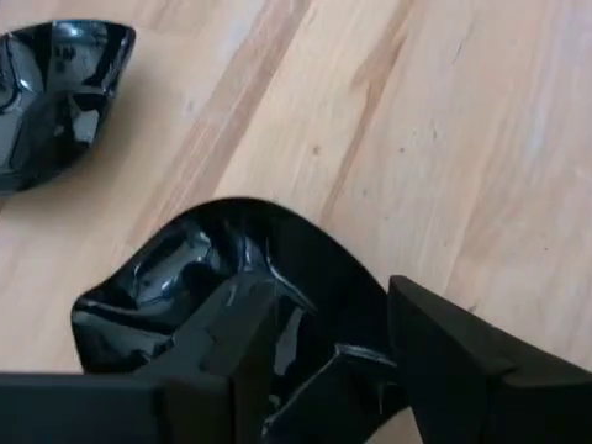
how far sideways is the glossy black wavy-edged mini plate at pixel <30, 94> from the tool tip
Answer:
120 mm to the left
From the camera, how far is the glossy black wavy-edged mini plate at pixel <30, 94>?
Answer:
~166 mm
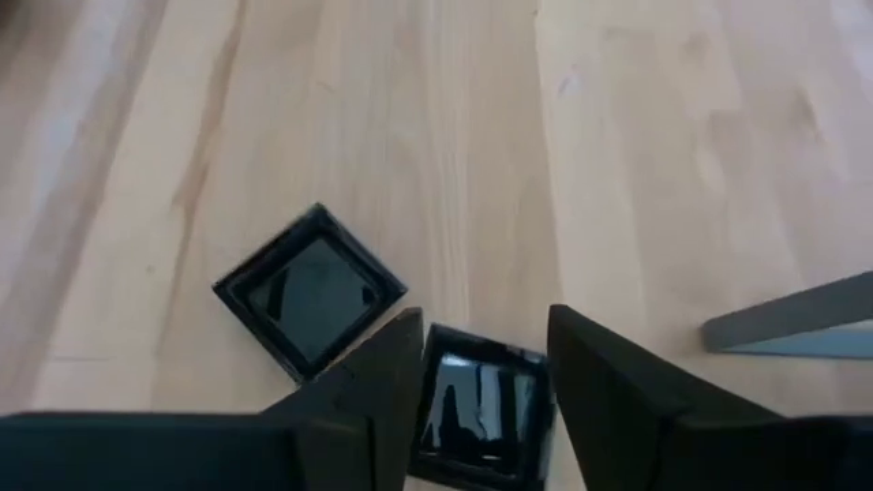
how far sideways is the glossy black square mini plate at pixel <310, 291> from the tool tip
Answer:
71 mm to the left
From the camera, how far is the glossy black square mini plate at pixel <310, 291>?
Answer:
~207 mm
